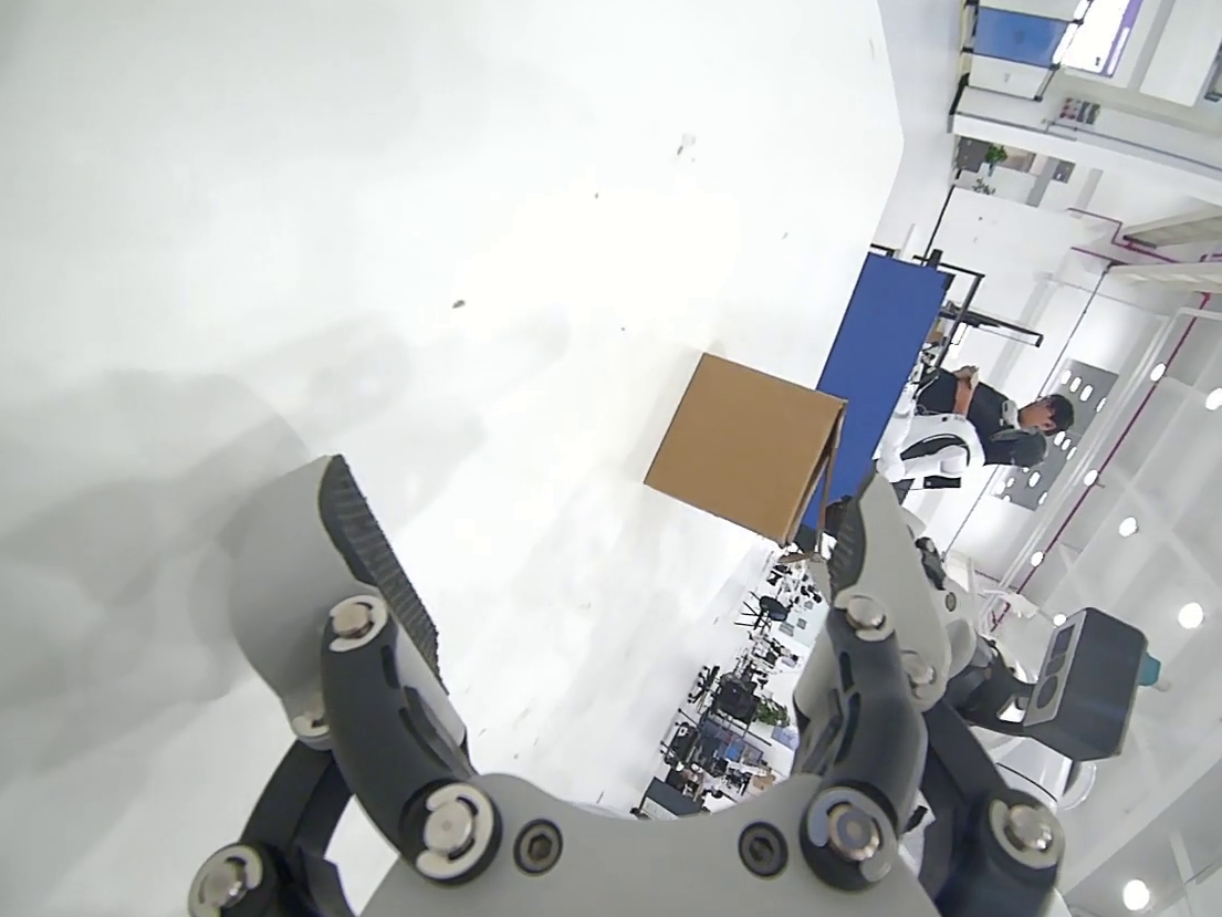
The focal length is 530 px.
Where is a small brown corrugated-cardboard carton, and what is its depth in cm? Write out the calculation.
Position in the image: (749, 443)
Edge pixels: (718, 516), (778, 379)
Size in pixels = √((778 − 718)² + (516 − 379)²) = 150 px
Real size ≈ 8.0 cm
Depth = focal length × real size / size in pixels = 530 × 8.0 / 150 = 28.3 cm
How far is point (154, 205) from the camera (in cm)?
6.4
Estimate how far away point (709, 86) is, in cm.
18.1
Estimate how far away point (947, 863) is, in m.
0.068
